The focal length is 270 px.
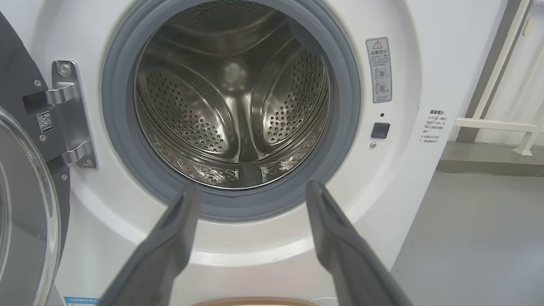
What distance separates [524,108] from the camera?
1311mm

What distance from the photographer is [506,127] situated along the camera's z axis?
1.343 meters

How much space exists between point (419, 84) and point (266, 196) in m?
0.262

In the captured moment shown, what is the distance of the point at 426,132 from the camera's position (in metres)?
0.376

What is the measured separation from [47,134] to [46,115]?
2.1cm

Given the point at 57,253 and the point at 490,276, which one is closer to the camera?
the point at 57,253

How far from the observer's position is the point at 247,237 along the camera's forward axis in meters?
0.450

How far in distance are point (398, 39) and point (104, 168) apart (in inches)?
16.35

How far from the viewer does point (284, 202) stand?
1.392ft

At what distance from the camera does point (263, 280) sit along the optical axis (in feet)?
1.553

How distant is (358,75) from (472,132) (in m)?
1.406

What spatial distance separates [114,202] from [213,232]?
0.155m

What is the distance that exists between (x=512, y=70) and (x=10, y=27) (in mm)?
1674

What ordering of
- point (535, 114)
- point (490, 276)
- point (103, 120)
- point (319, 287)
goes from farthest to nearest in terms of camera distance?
point (535, 114)
point (490, 276)
point (319, 287)
point (103, 120)

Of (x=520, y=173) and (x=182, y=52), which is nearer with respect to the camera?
(x=182, y=52)

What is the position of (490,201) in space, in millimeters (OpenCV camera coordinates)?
(884, 196, 1146)

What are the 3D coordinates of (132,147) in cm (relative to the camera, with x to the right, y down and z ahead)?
(-18.8, -0.8, 35.4)

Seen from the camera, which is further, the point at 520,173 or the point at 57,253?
the point at 520,173

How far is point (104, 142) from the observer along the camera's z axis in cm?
34.5

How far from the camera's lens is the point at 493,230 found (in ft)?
3.202

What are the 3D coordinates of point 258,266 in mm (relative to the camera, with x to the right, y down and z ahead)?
(-24, 189, 456)

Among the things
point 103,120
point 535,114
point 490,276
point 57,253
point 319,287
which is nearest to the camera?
point 57,253

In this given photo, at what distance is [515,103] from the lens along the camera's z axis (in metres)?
1.286
